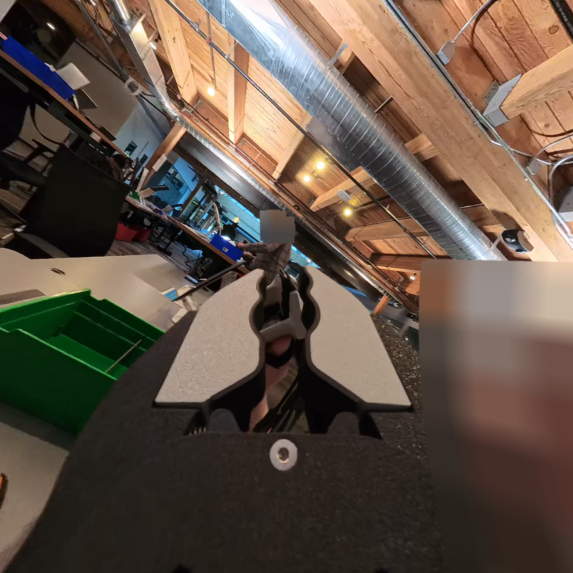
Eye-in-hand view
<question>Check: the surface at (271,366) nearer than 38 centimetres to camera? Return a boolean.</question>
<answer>true</answer>
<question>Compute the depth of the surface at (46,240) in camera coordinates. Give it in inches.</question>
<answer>42.8 inches</answer>
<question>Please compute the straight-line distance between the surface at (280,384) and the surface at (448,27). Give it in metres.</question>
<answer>3.668 metres</answer>
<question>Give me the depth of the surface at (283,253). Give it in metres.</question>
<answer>2.937 metres</answer>
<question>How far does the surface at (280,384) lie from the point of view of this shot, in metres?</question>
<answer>3.006 metres</answer>
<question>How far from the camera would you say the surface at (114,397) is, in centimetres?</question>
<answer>6.3 centimetres</answer>
